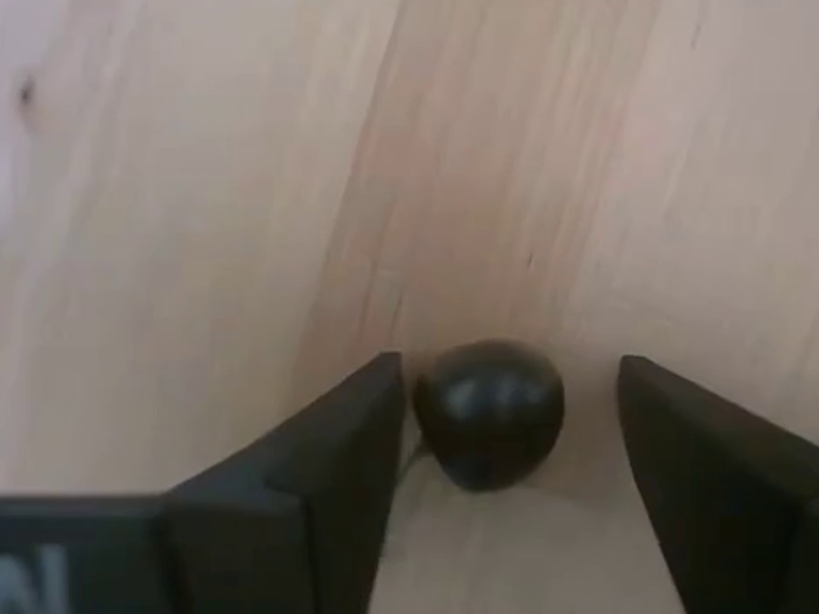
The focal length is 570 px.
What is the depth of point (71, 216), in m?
0.114
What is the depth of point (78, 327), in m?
0.114
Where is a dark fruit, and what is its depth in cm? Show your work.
Pixel: (489, 404)
Endpoints: (425, 436), (562, 390)
Size in the image = √((562 − 425)² + (436 − 390)²) = 145 px
Physical size ≈ 2.6 cm
Distance = focal length × physical size ÷ size in the image = 570 × 2.6 ÷ 145 = 10.2 cm
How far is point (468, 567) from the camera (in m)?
0.114
